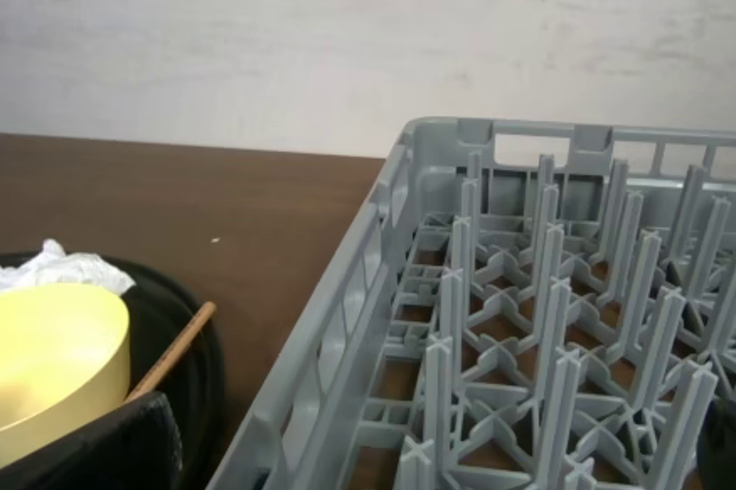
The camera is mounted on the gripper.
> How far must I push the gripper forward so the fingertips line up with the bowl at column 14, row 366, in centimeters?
18.6 cm
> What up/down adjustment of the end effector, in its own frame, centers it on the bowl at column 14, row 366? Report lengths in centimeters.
14.1 cm down
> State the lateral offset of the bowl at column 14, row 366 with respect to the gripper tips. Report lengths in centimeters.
25.3 cm to the left
